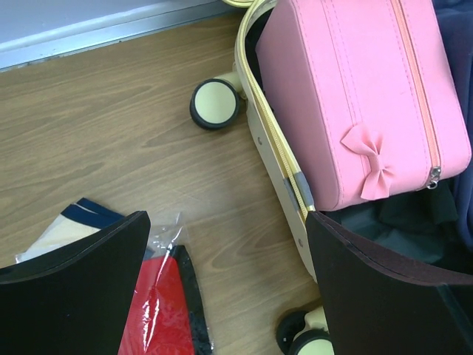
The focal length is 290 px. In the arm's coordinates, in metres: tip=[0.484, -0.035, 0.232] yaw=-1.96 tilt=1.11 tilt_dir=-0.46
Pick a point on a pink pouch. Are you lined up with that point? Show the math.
Pink pouch: at (357, 77)
Going straight down, the gripper lands at: (209, 235)
Offset right in the picture ≈ 0.114 m
Offset up in the picture ≈ 0.122 m
Picture right, in the arm's axes = (cos(yaw), sin(yaw)) = (cos(-1.96), sin(-1.96)) = (-0.379, -0.925)
Picture up, in the arm's axes = (-sin(yaw), cos(yaw)) = (0.925, -0.379)
Move = offset right × picture right + offset up × picture up = 0.114 × (-0.379, -0.925) + 0.122 × (0.925, -0.379) = (0.070, -0.152) m
Goal = tip + move = (0.484, -0.035) + (0.070, -0.152) = (0.554, -0.187) m
Distance to move = √(0.070² + (-0.152)²) = 0.167 m
Lined up (within 0.02 m)? 0.167 ≥ 0.02, so no
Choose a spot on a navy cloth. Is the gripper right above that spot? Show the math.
Navy cloth: at (454, 12)
Going straight down, the gripper lands at: (209, 235)
Offset right in the picture ≈ 0.223 m
Offset up in the picture ≈ 0.203 m
Picture right, in the arm's axes = (cos(yaw), sin(yaw)) = (cos(-1.96), sin(-1.96)) = (-0.379, -0.925)
Picture up, in the arm's axes = (-sin(yaw), cos(yaw)) = (0.925, -0.379)
Move = offset right × picture right + offset up × picture up = 0.223 × (-0.379, -0.925) + 0.203 × (0.925, -0.379) = (0.103, -0.283) m
Goal = tip + move = (0.484, -0.035) + (0.103, -0.283) = (0.587, -0.318) m
Distance to move = √(0.103² + (-0.283)²) = 0.301 m
Lined up (within 0.02 m)? 0.301 ≥ 0.02, so no
